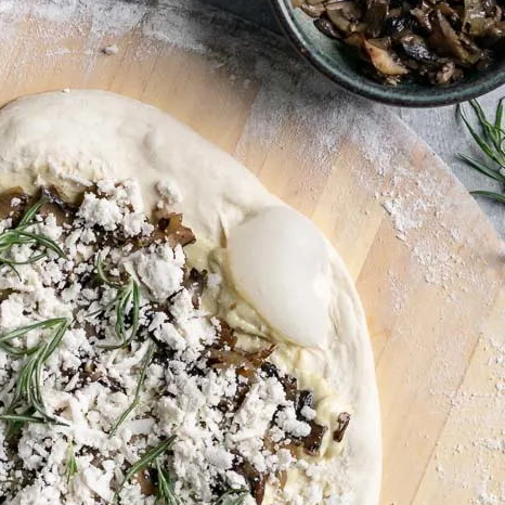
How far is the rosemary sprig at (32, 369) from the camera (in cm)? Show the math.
Endpoints: (66, 318), (11, 434)
Actual span: about 5.7 cm
Span in the image = sqrt((66 - 11)^2 + (434 - 318)^2) = 128 px
Focal length: about 2060 px
Distance from the camera = focal length * actual span / span in the image = 2060 * 5.7 / 128 = 91.7 cm
